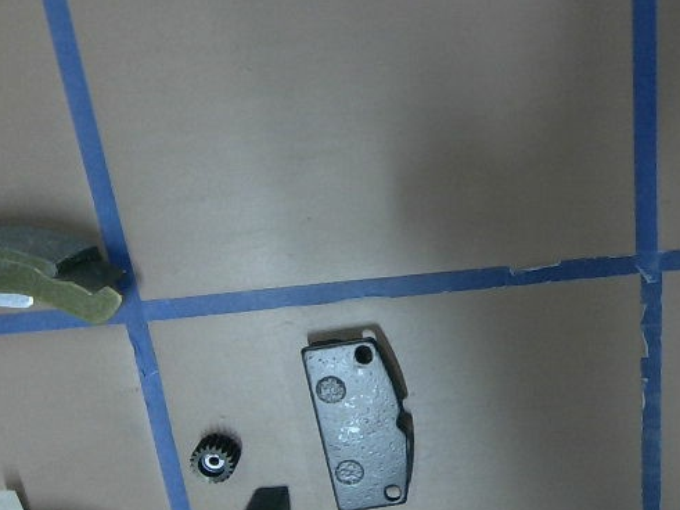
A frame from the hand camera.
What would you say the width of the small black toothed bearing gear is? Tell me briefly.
It measures about 20 millimeters.
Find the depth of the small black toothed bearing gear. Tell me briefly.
Roughly 309 millimeters from the viewpoint.
